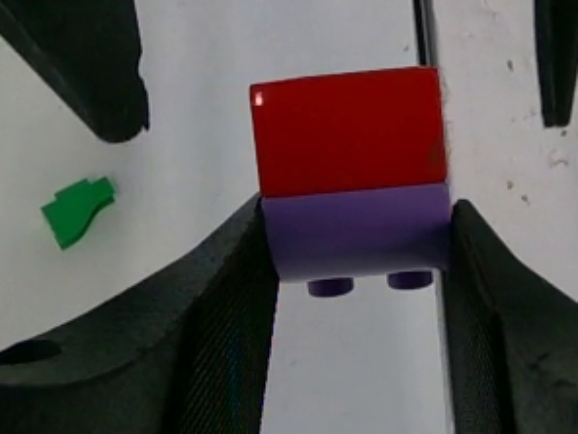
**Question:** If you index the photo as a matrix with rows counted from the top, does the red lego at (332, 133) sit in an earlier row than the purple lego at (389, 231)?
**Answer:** yes

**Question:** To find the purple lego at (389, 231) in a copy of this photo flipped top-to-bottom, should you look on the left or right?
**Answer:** right

